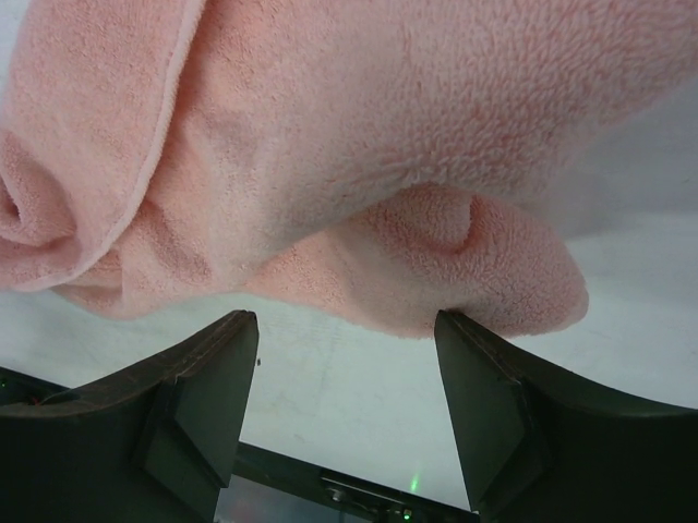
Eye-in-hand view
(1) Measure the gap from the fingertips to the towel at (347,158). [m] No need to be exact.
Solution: 0.06 meters
